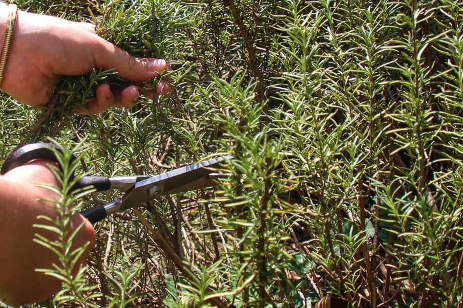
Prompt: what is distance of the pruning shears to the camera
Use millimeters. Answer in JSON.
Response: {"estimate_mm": 681}

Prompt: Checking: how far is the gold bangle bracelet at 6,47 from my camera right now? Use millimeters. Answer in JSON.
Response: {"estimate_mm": 748}

